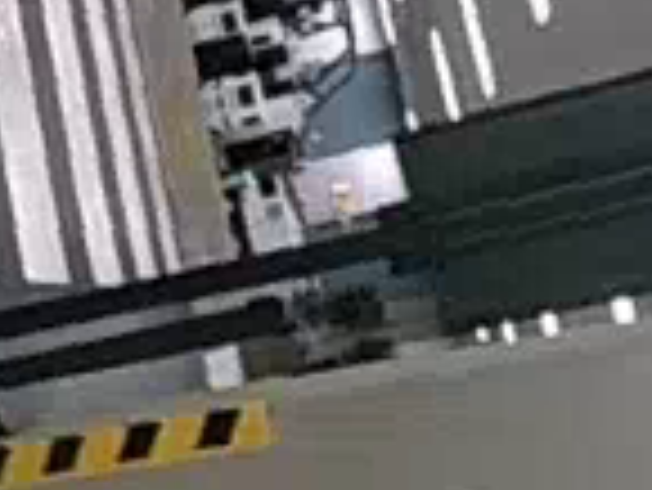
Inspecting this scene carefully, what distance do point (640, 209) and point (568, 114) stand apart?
0.625 feet

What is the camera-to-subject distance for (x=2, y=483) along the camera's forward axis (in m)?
2.264

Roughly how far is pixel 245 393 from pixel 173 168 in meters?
4.674

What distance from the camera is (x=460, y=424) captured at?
2257 millimetres

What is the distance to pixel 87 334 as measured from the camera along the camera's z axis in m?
3.926

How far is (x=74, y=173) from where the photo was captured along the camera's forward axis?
13.354 ft

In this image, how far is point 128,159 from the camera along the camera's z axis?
5.375 metres

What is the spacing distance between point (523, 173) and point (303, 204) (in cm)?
712.9

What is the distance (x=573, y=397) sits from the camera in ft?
7.403

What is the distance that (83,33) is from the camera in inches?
190.40

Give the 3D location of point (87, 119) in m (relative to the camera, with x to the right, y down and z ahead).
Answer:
(-1.132, -0.599, 4.525)

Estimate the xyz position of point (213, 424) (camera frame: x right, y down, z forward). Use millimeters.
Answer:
(-264, 413, 2268)

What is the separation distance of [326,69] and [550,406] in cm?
637.9

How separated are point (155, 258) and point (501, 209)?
4343 millimetres

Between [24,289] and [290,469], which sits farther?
[24,289]

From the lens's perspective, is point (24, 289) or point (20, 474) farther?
point (24, 289)

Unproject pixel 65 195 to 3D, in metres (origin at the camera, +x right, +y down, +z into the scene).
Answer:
(-1.067, -0.200, 3.893)

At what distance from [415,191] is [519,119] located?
21.1cm

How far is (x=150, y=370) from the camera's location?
4805 millimetres

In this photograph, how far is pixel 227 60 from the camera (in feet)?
26.338
